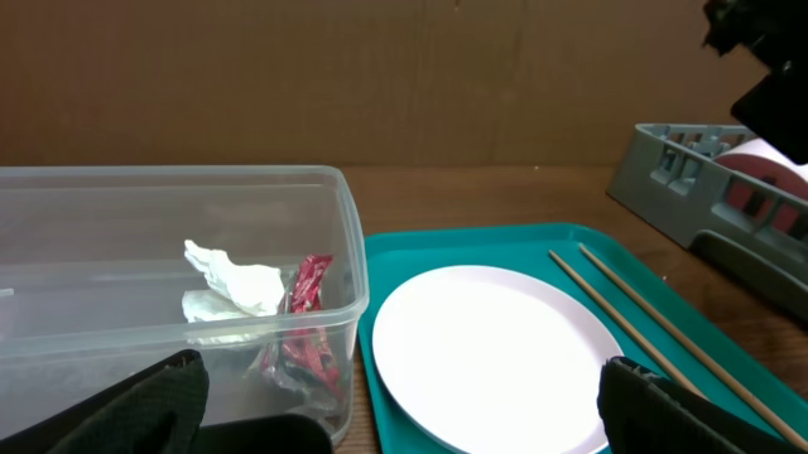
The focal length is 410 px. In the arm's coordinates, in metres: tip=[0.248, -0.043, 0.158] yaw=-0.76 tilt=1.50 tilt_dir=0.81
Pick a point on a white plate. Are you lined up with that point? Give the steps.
White plate: at (493, 347)
Going straight down, the gripper lands: below the picture
Offset right in the picture ~ 0.084 m
Offset up in the picture ~ 0.163 m
Picture right, in the arm's axes = (cos(yaw), sin(yaw)) = (cos(-0.76), sin(-0.76)) = (0.725, -0.689)
Picture up, in the arm's axes = (-sin(yaw), cos(yaw)) = (0.689, 0.725)
Move = offset right * picture right + offset up * picture up = 0.084 * (0.725, -0.689) + 0.163 * (0.689, 0.725) = (0.173, 0.060) m
New position = tip + move = (0.248, -0.043) + (0.173, 0.060) = (0.421, 0.017) m
Distance to move = sqrt(0.173**2 + 0.060**2) = 0.183 m
Lined up (within 0.02 m)? 0.183 >= 0.02, so no
